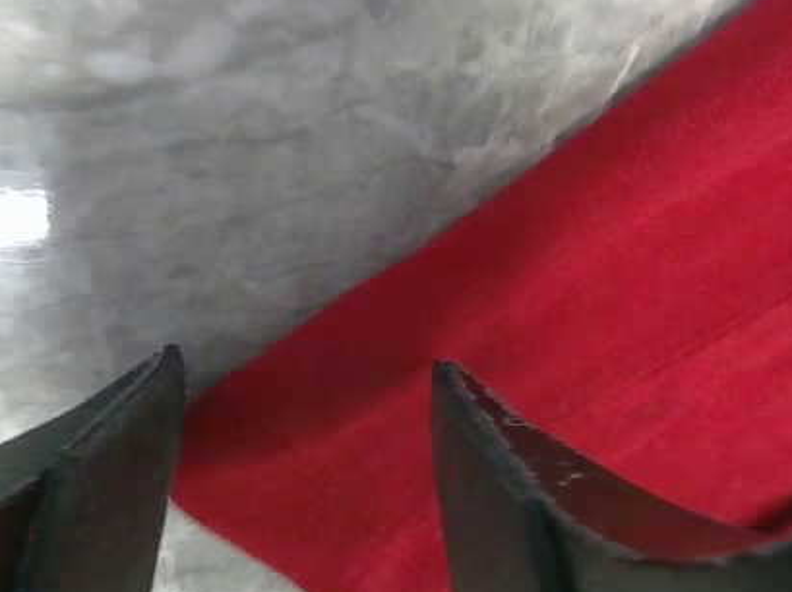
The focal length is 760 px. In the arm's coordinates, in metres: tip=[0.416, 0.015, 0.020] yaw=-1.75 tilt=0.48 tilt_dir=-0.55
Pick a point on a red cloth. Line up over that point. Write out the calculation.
Red cloth: pixel (711, 293)
Going straight down, the gripper lands at: (302, 360)
Offset right in the picture ≈ 0.090 m
Offset up in the picture ≈ 0.008 m
Picture right, in the arm's axes = (cos(yaw), sin(yaw)) = (cos(-1.75), sin(-1.75)) = (-0.178, -0.984)
Picture up, in the arm's axes = (-sin(yaw), cos(yaw)) = (0.984, -0.178)
Move = offset right × picture right + offset up × picture up = 0.090 × (-0.178, -0.984) + 0.008 × (0.984, -0.178) = (-0.008, -0.090) m
Goal = tip + move = (0.416, 0.015) + (-0.008, -0.090) = (0.408, -0.075) m
Distance to move = √((-0.008)² + (-0.090)²) = 0.090 m
Lined up to begin with (within 0.02 m)? 0.090 ≥ 0.02, so no
